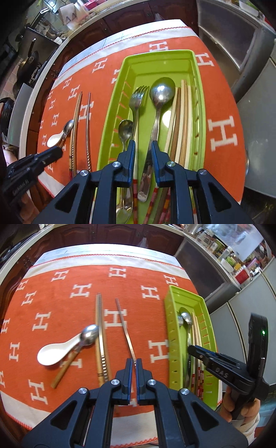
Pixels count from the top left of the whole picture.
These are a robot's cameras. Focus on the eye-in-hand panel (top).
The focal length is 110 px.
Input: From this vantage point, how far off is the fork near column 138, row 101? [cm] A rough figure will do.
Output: 16cm
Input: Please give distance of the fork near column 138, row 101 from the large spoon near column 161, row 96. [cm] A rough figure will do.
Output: 4cm
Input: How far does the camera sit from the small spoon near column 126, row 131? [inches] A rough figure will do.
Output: 6in
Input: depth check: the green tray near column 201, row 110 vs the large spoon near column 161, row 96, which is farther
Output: the large spoon
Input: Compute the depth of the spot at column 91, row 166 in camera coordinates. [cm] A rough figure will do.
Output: 17cm
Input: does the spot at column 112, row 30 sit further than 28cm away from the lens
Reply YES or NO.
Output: YES
